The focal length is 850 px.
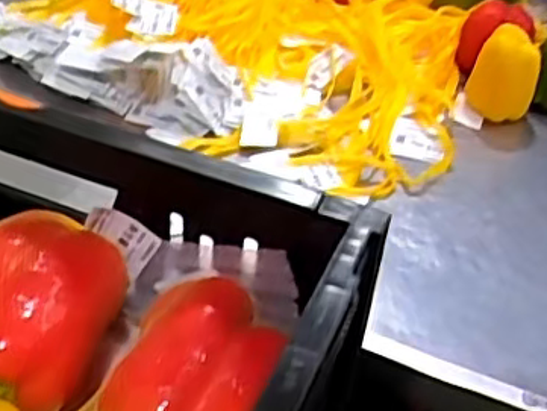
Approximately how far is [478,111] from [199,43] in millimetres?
334

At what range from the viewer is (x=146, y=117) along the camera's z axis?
974 millimetres

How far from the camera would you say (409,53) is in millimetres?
1060

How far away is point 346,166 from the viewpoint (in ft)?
3.006

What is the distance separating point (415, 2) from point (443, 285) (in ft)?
1.445

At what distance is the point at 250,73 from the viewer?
0.984 metres

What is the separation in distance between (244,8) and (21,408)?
0.742 metres

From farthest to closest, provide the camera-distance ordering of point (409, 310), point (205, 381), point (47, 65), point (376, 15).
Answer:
point (376, 15), point (47, 65), point (409, 310), point (205, 381)

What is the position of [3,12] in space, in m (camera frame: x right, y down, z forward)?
(-0.345, -0.247, 1.078)

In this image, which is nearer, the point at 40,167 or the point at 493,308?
the point at 40,167

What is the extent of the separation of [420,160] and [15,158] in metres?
0.585

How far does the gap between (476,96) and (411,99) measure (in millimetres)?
74

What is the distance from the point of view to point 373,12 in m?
1.086

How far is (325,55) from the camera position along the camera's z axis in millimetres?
1038

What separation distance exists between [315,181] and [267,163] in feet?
0.217

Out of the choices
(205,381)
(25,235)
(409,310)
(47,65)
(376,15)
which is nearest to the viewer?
(205,381)

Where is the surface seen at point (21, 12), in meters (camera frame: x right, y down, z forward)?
(-0.320, -0.245, 1.073)

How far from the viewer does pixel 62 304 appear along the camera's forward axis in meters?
0.386

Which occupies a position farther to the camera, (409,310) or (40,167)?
(409,310)

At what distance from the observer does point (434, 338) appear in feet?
2.499

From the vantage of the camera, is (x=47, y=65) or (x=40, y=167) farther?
(x=47, y=65)

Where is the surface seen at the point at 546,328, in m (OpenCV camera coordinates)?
(0.248, 0.112, 0.782)

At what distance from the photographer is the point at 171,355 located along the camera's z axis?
367 mm
